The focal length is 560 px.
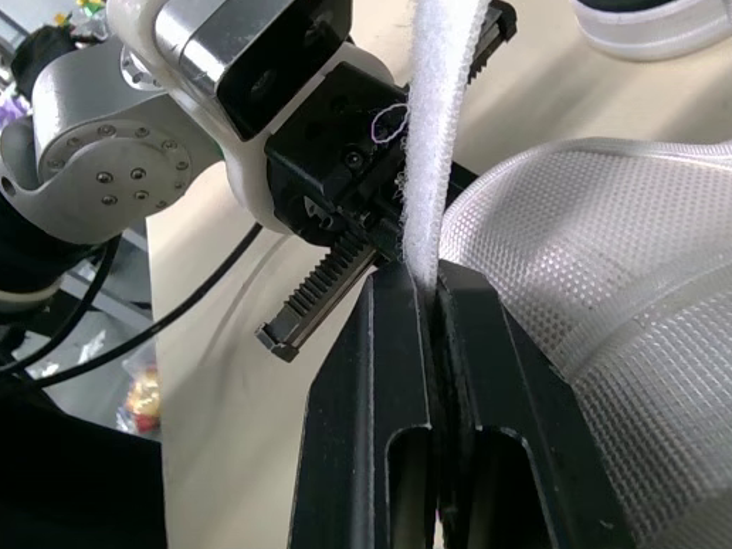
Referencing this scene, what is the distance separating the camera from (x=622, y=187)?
0.365 ft

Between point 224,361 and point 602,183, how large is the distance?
0.693 ft

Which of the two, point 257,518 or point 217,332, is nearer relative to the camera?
point 257,518

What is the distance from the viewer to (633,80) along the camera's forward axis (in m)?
0.210

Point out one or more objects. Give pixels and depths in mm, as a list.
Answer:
- white strap (457, 56): 67 mm

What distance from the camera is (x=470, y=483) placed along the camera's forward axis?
0.203ft

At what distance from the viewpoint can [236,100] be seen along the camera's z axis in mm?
119

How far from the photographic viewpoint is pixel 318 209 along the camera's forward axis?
17.0 centimetres

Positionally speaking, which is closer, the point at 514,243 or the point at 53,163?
the point at 514,243

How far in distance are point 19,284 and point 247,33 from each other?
0.188 metres

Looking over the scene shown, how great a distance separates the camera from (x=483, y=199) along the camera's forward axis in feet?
0.412

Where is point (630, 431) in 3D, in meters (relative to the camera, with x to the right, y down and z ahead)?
(0.038, 0.022, 0.078)

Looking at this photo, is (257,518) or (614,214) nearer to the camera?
(614,214)

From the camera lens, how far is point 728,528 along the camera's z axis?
0.072 m

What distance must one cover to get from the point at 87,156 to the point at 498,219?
0.476 ft

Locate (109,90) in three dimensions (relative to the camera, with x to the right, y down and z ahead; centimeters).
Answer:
(-8.7, -6.3, 18.7)

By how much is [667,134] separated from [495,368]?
0.164 m

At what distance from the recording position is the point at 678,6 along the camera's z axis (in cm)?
19.5
